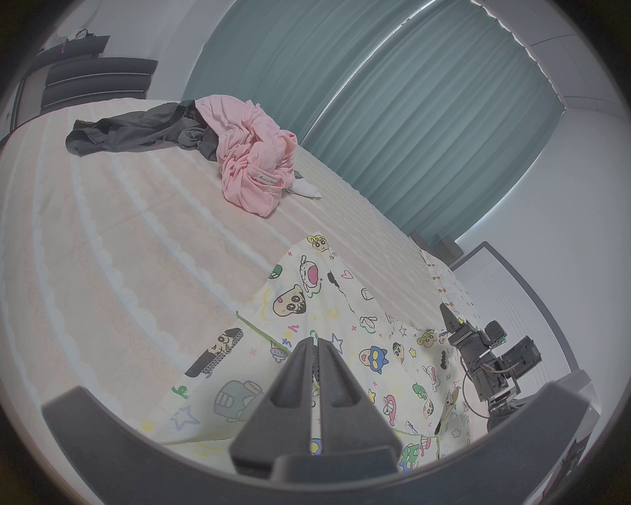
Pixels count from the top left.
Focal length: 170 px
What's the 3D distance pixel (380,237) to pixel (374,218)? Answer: I get 0.212 m.
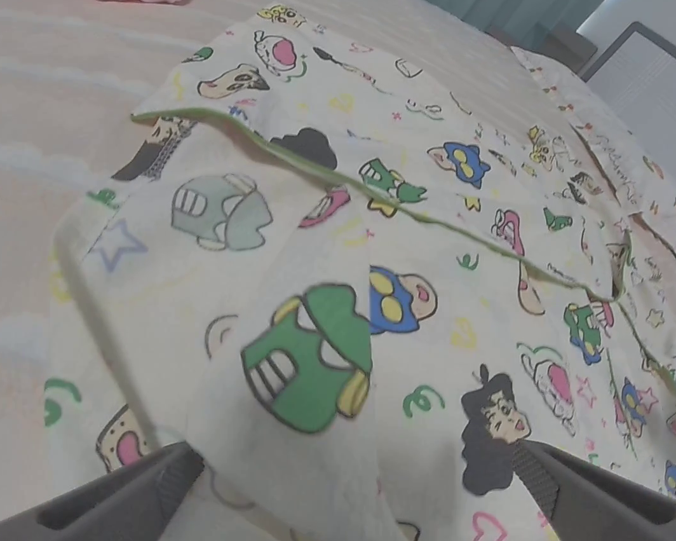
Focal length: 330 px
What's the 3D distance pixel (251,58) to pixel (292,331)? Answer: I get 0.224 m.
